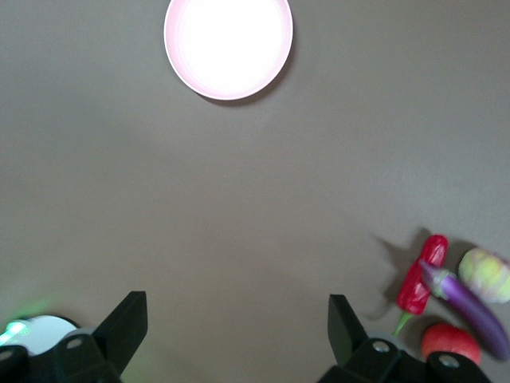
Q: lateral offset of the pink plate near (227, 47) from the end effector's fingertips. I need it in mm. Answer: Left: 37 millimetres.
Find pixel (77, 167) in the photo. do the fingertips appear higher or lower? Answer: Lower.
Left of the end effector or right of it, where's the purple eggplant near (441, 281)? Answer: Right.
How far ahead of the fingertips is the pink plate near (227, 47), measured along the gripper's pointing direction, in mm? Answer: About 341 millimetres.
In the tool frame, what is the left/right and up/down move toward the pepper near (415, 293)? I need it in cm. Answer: Right: 25.4 centimetres; down: 11.7 centimetres.
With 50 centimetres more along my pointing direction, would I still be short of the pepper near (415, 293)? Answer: No.
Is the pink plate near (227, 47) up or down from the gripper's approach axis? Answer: Up.
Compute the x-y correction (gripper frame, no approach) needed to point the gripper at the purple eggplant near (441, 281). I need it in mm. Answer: Right: 270 millimetres; down: 83 millimetres.
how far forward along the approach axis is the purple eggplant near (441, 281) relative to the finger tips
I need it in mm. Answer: About 262 millimetres.
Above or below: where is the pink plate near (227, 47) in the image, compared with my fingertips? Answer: Above.
